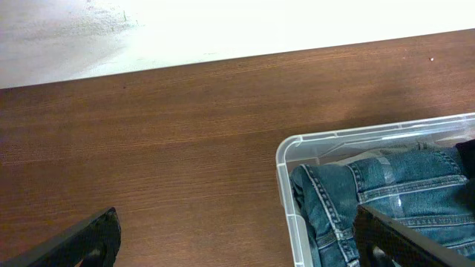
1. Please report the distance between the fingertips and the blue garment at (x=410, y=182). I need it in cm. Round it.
That's about 31 cm.
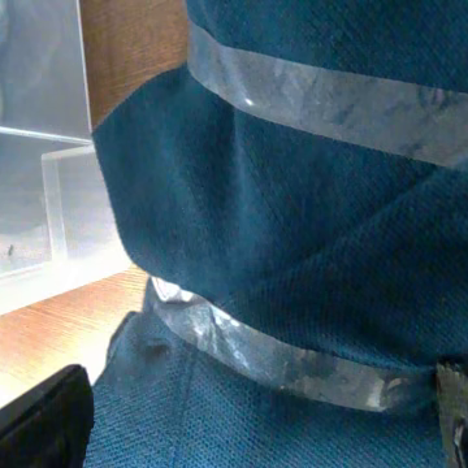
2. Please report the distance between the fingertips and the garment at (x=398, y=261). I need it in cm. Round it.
That's about 4 cm.
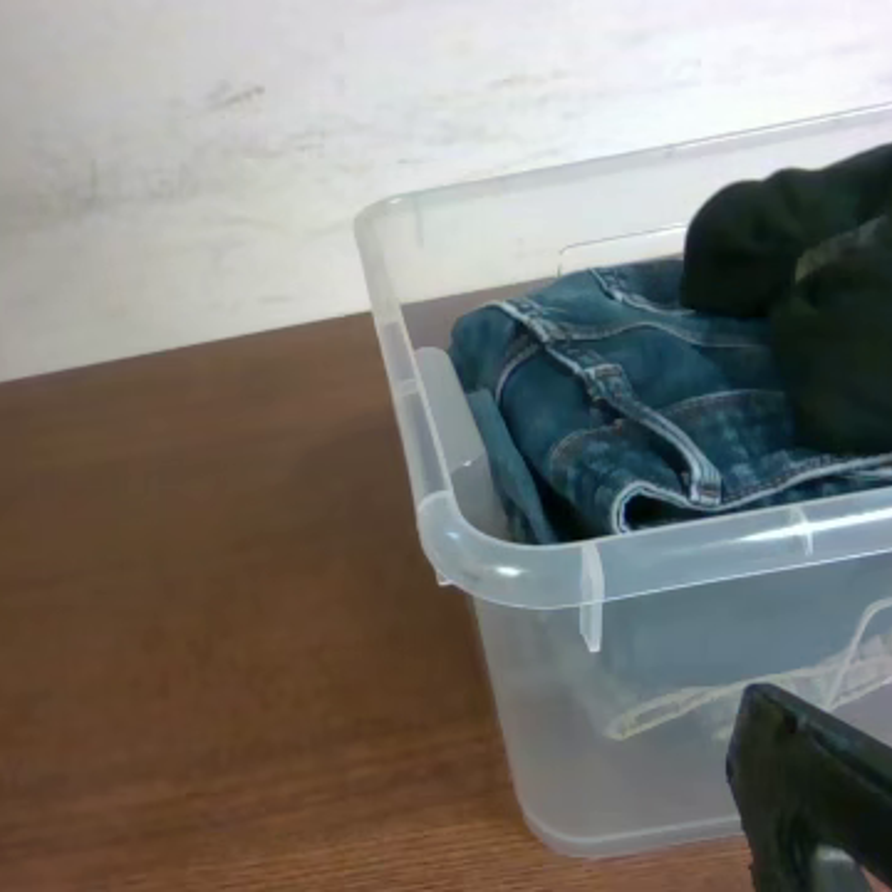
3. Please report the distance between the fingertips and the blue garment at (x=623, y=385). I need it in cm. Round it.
That's about 20 cm.
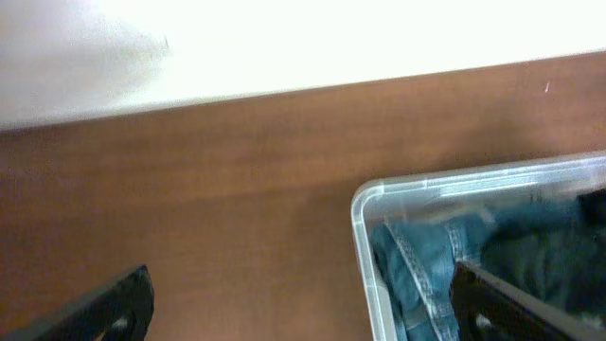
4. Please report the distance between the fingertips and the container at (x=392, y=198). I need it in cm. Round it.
That's about 24 cm.
